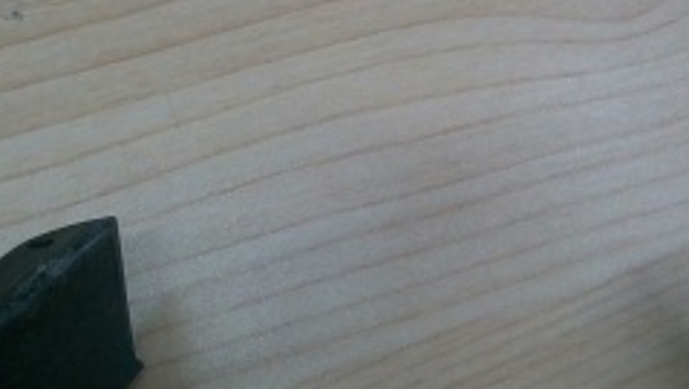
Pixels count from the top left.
Q: Distance of the spot at pixel (x=119, y=324) from the lens?
a. 54 mm
b. 83 mm
c. 197 mm
d. 128 mm
A: b
Q: Estimate the camera's range to the spot at pixel (x=445, y=182).
a. 110 mm
b. 55 mm
A: a
Q: Where along the depth axis is the table near (x=361, y=67), counting from the camera?
a. 57 mm
b. 12 mm
c. 26 mm
d. 123 mm
A: d
Q: Estimate the distance between the camera and the spot at pixel (x=612, y=85).
a. 402 mm
b. 119 mm
c. 219 mm
A: b
